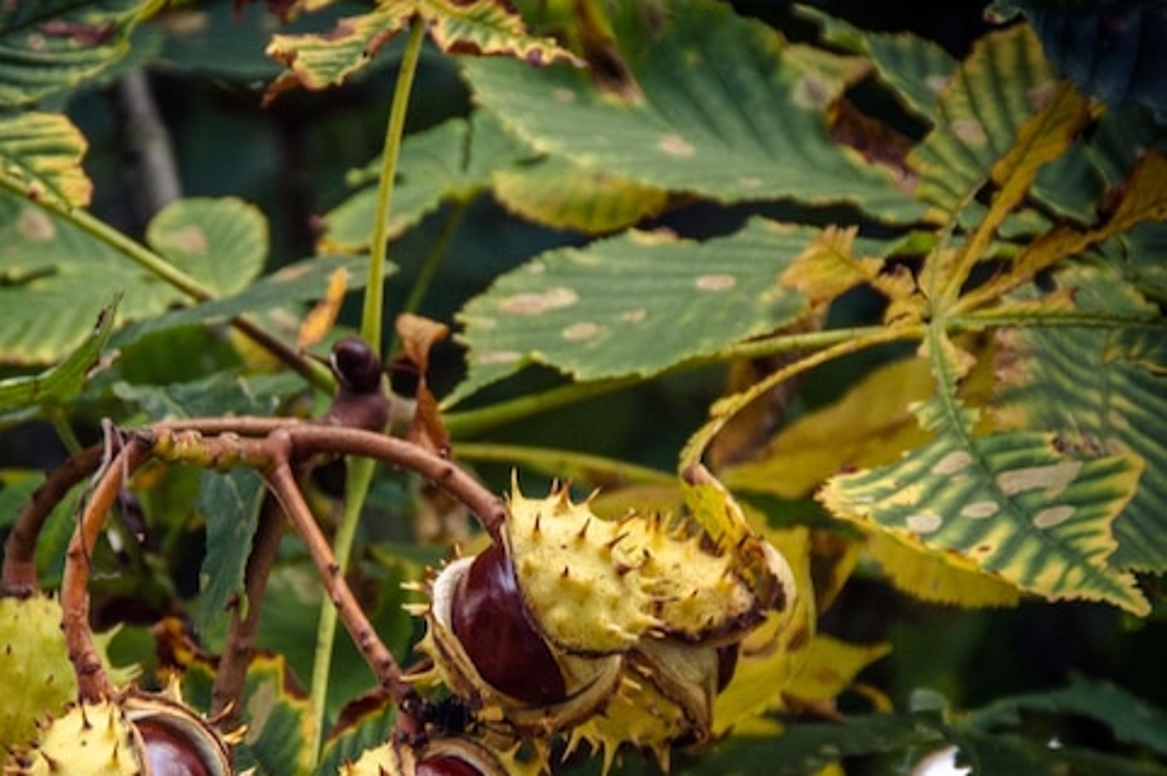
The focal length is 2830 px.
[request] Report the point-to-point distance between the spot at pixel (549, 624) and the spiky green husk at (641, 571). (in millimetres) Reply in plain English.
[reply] Looks like 26 millimetres.
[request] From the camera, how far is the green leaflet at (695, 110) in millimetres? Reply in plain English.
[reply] 743 millimetres, roughly.
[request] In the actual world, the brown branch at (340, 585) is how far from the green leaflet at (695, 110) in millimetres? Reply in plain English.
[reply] roughly 217 millimetres
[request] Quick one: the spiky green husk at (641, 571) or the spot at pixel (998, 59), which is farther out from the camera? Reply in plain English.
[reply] Probably the spot at pixel (998, 59).
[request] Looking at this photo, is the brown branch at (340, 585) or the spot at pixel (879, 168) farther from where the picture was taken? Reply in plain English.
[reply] The spot at pixel (879, 168) is deeper.
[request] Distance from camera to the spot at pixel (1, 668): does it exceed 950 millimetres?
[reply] no
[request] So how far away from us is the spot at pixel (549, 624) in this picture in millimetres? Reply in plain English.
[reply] That's 572 millimetres.
